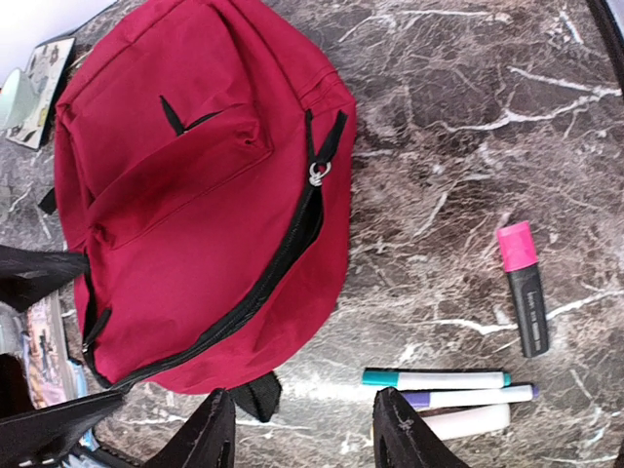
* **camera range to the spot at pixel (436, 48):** 246 millimetres
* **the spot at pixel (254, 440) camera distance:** 294 millimetres
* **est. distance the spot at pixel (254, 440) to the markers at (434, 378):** 189 millimetres
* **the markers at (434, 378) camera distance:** 236 millimetres
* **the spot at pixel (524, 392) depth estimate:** 208 millimetres
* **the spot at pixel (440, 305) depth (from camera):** 243 millimetres
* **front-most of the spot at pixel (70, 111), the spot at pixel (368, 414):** The spot at pixel (368, 414)
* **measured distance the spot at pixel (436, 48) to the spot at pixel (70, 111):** 427 millimetres
